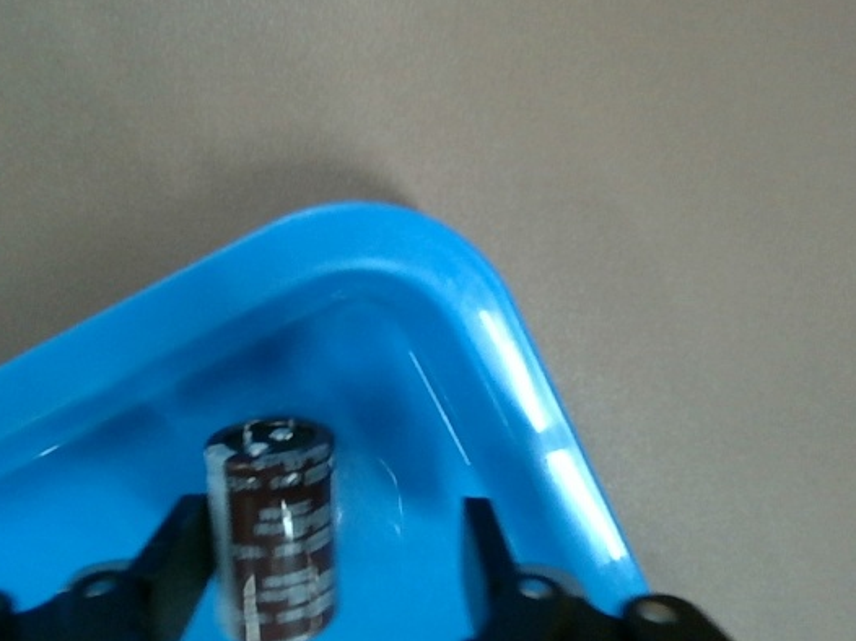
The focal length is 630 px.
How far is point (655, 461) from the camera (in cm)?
17.3
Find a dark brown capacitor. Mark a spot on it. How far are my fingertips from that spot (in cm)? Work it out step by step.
Where the fingertips would meet: at (335, 547), depth ≈ 16.4 cm
Dark brown capacitor: at (275, 531), depth ≈ 13.7 cm
Ahead = object depth - fingertip depth = 13.7 - 16.4 = -2.7 cm
Right of the fingertips ≈ -1.1 cm
Down from the fingertips ≈ -1.4 cm
Straight-line distance = sqrt(ahead^2 + right^2 + down^2) = sqrt((-2.7)^2 + (-1.1)^2 + (-1.4)^2) = 3.2 cm
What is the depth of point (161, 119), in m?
0.15
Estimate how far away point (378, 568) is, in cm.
17.0
